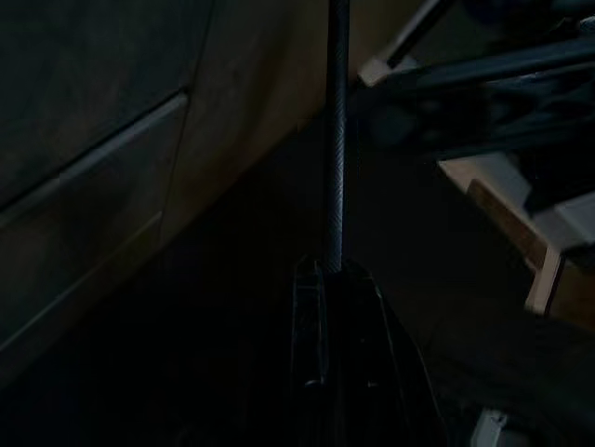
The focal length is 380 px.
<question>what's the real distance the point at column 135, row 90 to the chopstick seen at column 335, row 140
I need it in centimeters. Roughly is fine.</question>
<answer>Best guess: 15 centimeters.</answer>
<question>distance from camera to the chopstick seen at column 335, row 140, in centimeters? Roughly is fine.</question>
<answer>Roughly 10 centimeters from the viewpoint.</answer>
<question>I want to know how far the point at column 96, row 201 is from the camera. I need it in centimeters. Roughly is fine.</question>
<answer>28 centimeters, roughly.</answer>
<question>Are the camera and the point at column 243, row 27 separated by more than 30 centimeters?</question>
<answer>no</answer>
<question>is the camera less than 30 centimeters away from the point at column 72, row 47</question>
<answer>yes</answer>
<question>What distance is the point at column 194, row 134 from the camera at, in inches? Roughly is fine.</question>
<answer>It's 14 inches away.</answer>
